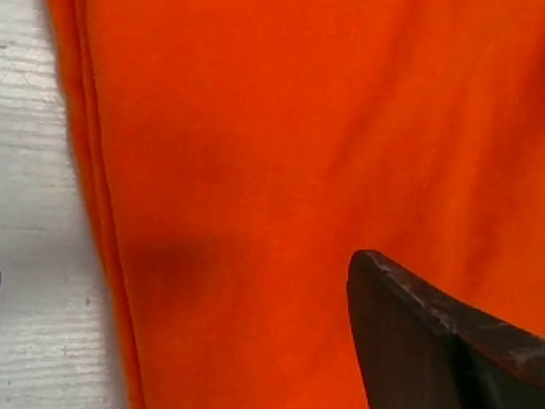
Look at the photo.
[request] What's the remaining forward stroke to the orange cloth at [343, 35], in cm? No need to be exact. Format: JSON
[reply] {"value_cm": 9}
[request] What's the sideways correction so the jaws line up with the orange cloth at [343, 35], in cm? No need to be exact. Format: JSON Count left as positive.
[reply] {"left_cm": -5}
